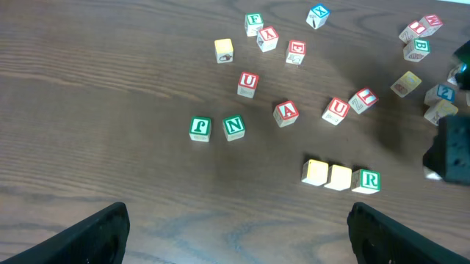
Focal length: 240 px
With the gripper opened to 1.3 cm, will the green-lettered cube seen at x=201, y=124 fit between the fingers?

No.

